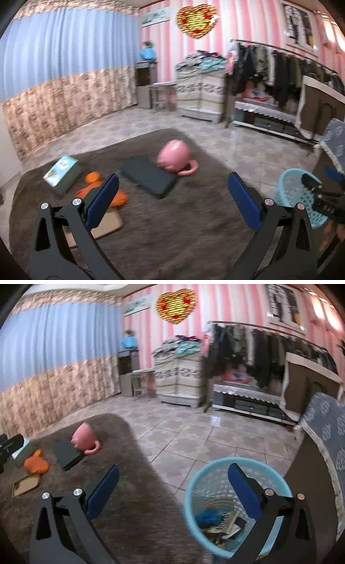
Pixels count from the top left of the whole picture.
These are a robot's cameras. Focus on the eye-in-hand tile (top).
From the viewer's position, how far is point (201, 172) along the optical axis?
0.34 m

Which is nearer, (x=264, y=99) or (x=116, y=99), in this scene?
(x=264, y=99)

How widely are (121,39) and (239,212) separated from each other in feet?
10.08

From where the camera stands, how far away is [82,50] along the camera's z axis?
4.976ft

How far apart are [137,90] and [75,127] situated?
1.52m

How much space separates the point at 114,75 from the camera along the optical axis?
225.3 centimetres

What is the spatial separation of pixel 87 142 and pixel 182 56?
2.20 metres

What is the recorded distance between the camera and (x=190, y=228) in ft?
0.68

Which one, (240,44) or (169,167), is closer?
(169,167)

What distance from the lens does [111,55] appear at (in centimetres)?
202.6

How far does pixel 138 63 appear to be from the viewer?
243.8cm

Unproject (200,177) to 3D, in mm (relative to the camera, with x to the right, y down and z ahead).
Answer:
(72, 101, 325)

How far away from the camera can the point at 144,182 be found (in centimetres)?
30.1

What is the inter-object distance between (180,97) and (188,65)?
0.56 metres

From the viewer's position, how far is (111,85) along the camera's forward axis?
230.3cm

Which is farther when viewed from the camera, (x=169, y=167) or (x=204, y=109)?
(x=204, y=109)

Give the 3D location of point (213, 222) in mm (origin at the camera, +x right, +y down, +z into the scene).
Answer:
(80, 167, 213)

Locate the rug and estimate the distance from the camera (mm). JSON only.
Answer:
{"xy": [172, 215], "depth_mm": 235}
